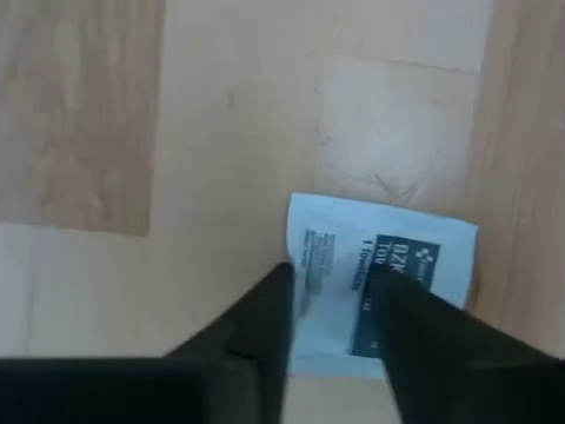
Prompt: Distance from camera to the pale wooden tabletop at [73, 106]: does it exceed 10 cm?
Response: No.

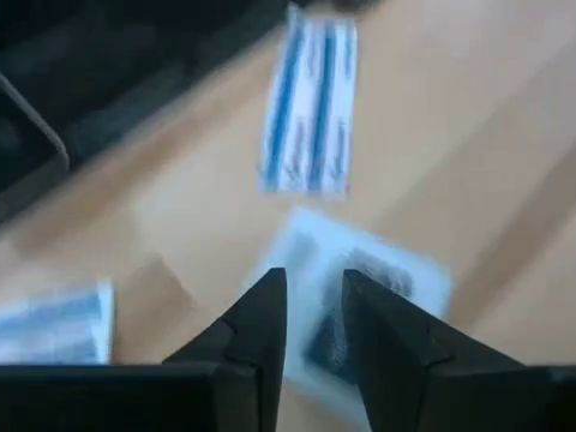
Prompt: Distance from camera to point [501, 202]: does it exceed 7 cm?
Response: Yes.

